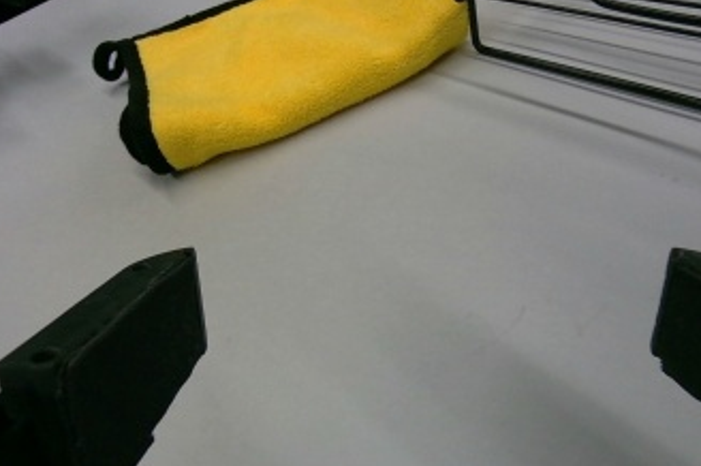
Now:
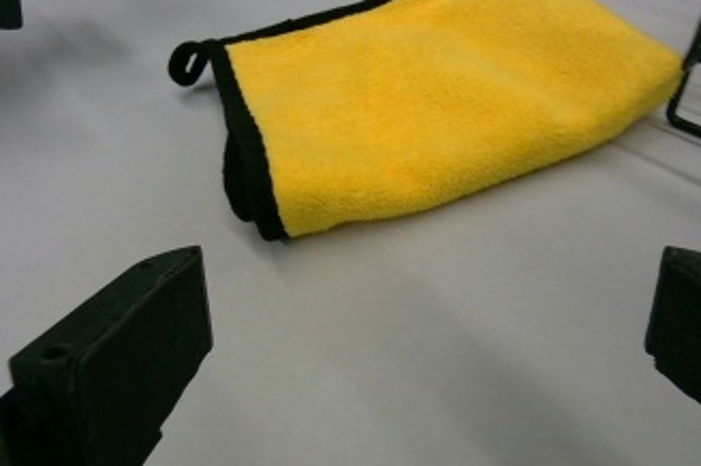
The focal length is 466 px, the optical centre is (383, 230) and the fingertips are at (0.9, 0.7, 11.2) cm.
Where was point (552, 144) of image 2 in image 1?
[372, 73]
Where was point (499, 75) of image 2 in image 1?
[337, 30]
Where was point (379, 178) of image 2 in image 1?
[236, 113]
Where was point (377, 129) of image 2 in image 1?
[243, 82]
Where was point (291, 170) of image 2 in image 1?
[165, 113]
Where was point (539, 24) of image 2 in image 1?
out of view
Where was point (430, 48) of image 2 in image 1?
[289, 19]
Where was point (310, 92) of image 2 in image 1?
[197, 65]
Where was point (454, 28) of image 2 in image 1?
[313, 4]
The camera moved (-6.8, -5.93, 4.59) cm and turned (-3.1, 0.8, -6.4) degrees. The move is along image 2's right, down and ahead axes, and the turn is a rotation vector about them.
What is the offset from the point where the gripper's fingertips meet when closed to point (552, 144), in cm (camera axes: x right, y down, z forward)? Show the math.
Match in image 1: (372, 73)
Lens distortion: small
Without the rotation = (372, 73) rotated by (3.1, -0.8, 6.4) degrees = (385, 44)
Shift in x = 385 - 552 = -167 px
Pixels from centre = 385 - 383 = 2 px
Depth = (focal length * move right - pixels from centre * move ahead) / shift = (466 * (-6.8) - 2 * 4.59) / (-167) = (-3168.8 - 9.18) / (-167) = -3177.98 / (-167) = 19.0 cm
Right of the camera = (x - centre x) * depth / focal length = (552 - 383) * 19.0 / 466 = 6.9 cm
Down from the camera = (y - centre y) * depth / focal length = (144 - 230) * 19.0 / 466 = -3.5 cm
From the fingertips = (right, down, depth) - fingertips = (6.9, -3.5, 19.0) - (0.9, 0.7, 11.2) = (6.0, -4.2, 7.8) cm
If I closed now, would that point be between the fingertips? no
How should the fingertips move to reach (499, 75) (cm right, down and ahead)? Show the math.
Match in image 1: (337, 30)
Lens distortion: small
Without the rotation = (337, 30) rotated by (3.1, -0.8, 6.4) degrees = (354, -5)
Shift in x = 354 - 499 = -145 px
Pixels from centre = 354 - 383 = -29 px
Depth = (focal length * move right - pixels from centre * move ahead) / shift = (466 * (-6.8) - (-29) * 4.59) / (-145) = (-3168.8 - (-133.11)) / (-145) = -3035.69 / (-145) = 20.9 cm
Right of the camera = (x - centre x) * depth / focal length = (499 - 383) * 20.9 / 466 = 5.2 cm
Down from the camera = (y - centre y) * depth / focal length = (75 - 230) * 20.9 / 466 = -7.0 cm
From the fingertips = (right, down, depth) - fingertips = (5.2, -7.0, 20.9) - (0.9, 0.7, 11.2) = (4.3, -7.7, 9.7) cm
If I closed now, would that point be between the fingertips? no
